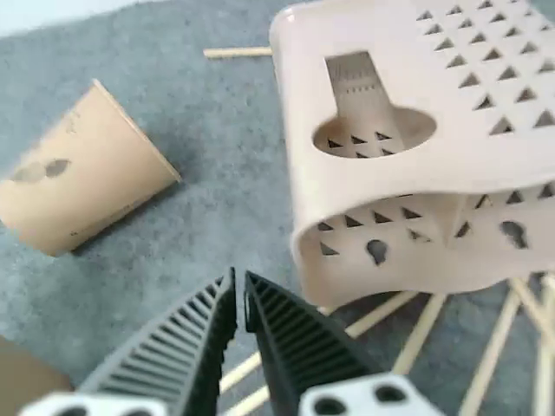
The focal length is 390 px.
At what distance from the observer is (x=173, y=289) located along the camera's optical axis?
197mm

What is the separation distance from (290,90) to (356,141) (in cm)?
5.9

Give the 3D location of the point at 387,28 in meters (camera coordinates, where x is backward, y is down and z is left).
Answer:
(-0.185, -0.082, -0.055)

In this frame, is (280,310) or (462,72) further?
(462,72)

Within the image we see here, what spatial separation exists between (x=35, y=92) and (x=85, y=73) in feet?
0.13

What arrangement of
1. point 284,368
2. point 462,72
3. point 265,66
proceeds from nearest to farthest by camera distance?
point 284,368 → point 462,72 → point 265,66

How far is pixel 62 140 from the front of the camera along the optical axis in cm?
19.2

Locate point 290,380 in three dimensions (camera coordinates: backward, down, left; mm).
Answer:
(-80, 36, -4)

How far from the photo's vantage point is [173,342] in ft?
0.29

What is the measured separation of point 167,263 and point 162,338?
0.384ft

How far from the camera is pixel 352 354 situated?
8.5 cm

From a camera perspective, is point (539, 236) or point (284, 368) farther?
point (539, 236)

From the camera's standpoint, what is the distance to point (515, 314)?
0.17 metres

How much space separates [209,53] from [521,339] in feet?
0.82

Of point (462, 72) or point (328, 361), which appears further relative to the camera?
point (462, 72)

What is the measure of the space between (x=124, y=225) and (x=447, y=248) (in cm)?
16.8

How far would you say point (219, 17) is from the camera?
0.978 feet

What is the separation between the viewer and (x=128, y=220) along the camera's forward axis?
221 mm

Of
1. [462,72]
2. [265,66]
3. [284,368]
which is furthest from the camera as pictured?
[265,66]

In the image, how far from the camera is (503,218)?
189 millimetres

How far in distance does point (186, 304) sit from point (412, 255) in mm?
120

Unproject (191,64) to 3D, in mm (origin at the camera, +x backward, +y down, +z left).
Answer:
(-279, -98, 55)

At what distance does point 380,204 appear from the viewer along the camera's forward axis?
0.20 meters
